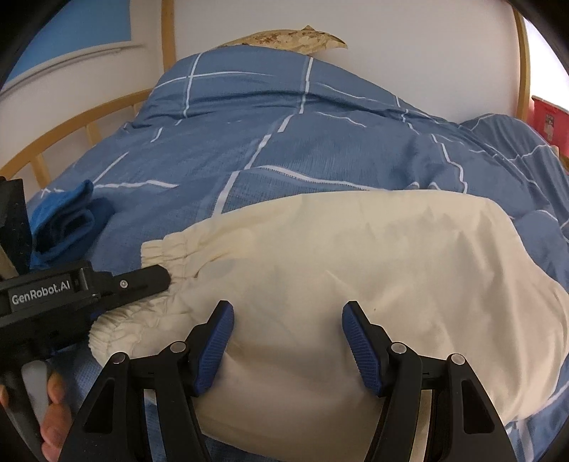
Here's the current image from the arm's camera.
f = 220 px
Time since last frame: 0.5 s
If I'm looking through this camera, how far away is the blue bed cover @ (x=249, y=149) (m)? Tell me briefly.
Relative to the camera, the blue bed cover @ (x=249, y=149) sits at a depth of 0.281 meters.

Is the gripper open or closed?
The gripper is open, with a gap between its two fingers.

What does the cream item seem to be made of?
It seems to be made of soft fabric.

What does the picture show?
A gripper with dark fingers is over a crumpled cream cloth on a blue bed cover with white lines, with a wooden frame around the bed.

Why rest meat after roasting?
Resting lets the juices settle back through the meat, so it stays moist when cut.

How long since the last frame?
It has been 0.5 s since the last frame.

